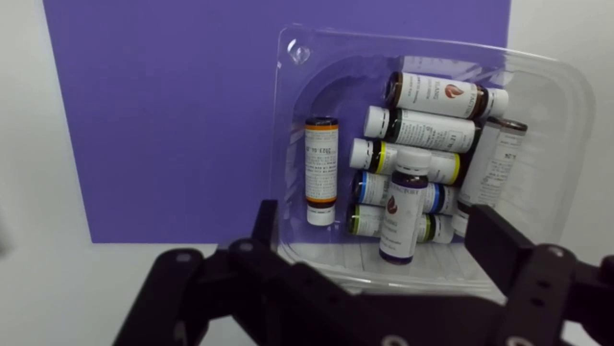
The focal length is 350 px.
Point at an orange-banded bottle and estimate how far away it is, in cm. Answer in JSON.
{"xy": [321, 166], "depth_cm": 24.8}
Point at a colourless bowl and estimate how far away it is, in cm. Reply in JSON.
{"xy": [551, 163], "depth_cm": 27.7}
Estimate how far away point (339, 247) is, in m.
0.297
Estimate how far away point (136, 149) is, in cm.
28.1
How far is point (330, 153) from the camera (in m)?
0.246
